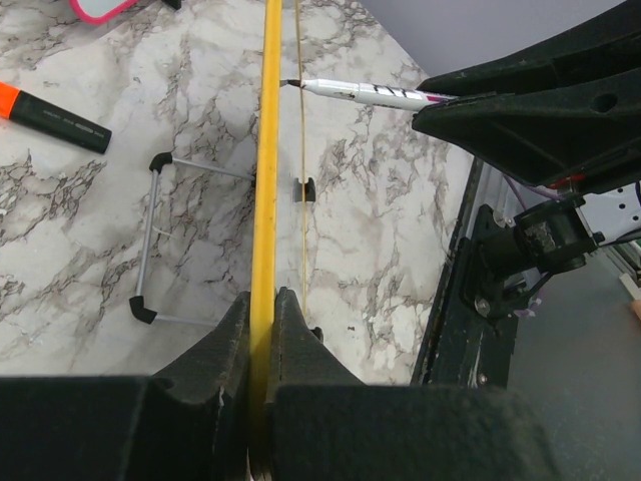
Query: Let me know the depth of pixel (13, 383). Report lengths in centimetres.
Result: 3.2
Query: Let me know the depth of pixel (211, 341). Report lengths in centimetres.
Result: 9.8
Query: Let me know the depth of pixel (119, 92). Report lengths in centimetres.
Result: 39.1
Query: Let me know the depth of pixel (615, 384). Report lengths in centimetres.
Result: 74.5
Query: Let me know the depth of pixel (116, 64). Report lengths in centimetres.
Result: 40.0
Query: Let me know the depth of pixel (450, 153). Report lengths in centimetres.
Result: 71.1
